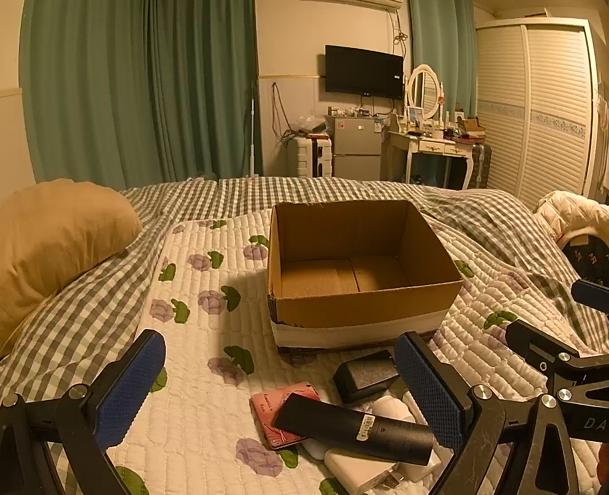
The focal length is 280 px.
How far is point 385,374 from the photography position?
0.922 ft

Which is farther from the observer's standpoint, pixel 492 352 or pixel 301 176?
pixel 301 176

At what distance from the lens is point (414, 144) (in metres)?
2.039

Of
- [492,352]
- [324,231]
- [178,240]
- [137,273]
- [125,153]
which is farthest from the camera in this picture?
[125,153]

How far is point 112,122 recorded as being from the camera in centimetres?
126.2

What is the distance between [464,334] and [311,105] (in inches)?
91.11

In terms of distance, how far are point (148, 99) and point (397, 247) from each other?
2391mm

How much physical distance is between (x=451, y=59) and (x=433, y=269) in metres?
2.913

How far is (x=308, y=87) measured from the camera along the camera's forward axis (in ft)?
6.982

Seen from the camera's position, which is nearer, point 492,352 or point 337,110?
point 492,352

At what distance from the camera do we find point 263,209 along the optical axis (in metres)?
0.629

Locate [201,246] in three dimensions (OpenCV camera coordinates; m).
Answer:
(-0.191, -0.002, 0.494)

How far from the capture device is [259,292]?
0.422 meters

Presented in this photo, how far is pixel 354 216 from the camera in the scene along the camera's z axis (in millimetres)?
431

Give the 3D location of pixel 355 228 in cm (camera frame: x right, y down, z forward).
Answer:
(8.2, -3.1, 44.5)

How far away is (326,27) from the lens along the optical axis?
1.884m

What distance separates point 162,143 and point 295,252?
224.7 centimetres

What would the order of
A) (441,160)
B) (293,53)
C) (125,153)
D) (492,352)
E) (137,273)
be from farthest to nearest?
(441,160)
(293,53)
(125,153)
(137,273)
(492,352)

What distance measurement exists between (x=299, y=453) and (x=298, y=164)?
1.992 m

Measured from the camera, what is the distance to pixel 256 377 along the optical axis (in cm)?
28.9

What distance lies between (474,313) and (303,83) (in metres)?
2.333

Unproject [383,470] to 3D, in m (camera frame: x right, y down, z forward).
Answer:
(0.074, 0.190, 0.177)

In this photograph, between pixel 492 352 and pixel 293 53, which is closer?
pixel 492 352
